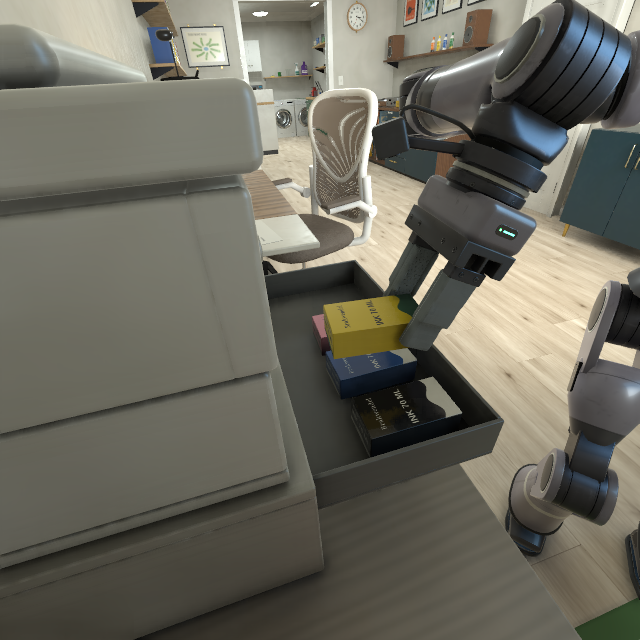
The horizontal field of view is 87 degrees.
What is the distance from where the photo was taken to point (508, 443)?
1215 mm

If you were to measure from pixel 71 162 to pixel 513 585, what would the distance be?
40.6 cm

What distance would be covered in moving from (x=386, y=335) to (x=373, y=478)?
0.120m

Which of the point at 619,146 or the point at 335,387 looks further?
the point at 619,146

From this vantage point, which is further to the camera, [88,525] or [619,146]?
[619,146]

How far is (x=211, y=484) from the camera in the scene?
8.06 inches

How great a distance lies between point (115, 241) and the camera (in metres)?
0.117

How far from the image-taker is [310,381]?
389 millimetres

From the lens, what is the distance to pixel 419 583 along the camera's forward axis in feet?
0.948

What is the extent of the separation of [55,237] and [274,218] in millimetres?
995

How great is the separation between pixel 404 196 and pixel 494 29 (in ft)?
5.753

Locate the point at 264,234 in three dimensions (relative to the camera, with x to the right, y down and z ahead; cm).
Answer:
(-15.6, -24.1, 94.5)

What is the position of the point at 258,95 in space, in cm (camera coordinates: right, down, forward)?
(-114.8, -419.0, 626.2)

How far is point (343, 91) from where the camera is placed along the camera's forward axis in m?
1.509

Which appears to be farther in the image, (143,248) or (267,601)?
(267,601)

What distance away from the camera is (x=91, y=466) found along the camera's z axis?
0.170 m

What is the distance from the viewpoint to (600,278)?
84.08 inches

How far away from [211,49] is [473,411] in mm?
5814

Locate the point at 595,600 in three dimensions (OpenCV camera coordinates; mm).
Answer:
(693, 705, 843)

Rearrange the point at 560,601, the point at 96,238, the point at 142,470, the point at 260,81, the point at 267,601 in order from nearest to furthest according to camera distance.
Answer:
the point at 96,238, the point at 142,470, the point at 267,601, the point at 560,601, the point at 260,81

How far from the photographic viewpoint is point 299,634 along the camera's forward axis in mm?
266

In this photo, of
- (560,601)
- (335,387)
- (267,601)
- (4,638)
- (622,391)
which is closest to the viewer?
(4,638)

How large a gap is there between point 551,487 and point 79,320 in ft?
2.682
